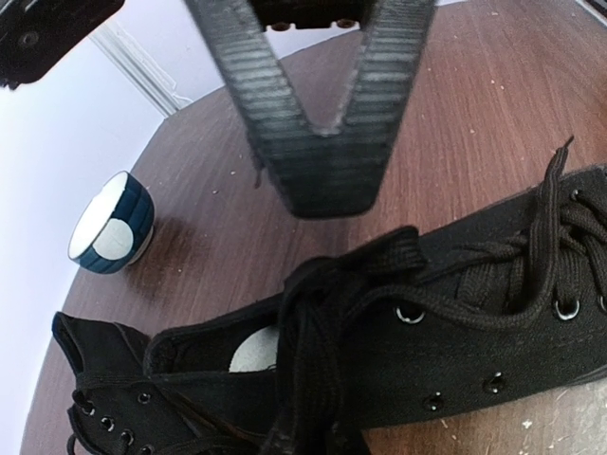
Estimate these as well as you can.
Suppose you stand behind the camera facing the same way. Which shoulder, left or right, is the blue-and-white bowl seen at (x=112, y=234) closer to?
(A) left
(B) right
A
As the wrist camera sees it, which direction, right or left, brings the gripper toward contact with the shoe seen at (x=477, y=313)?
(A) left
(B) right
B
